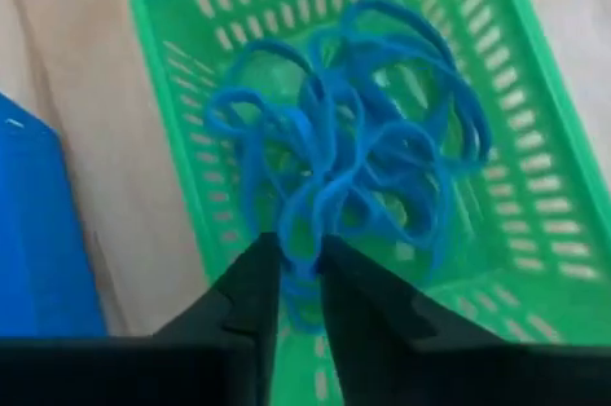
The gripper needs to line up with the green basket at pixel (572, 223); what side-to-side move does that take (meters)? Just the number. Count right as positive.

0.081

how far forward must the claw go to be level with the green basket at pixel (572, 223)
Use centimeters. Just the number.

1.5

